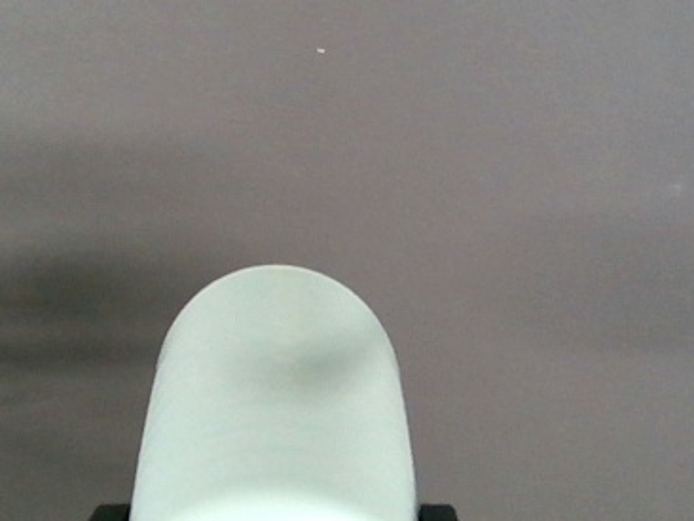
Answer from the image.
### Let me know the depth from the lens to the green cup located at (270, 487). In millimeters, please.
Approx. 115 millimeters.

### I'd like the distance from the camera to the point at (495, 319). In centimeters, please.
Approx. 46.1 centimeters.

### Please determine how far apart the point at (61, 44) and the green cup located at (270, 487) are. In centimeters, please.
Approx. 33.9 centimeters.

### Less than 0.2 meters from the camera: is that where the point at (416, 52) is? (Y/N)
N.

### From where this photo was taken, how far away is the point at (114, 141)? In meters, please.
Approx. 0.406 meters.

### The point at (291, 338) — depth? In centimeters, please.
Approx. 15.6 centimeters.

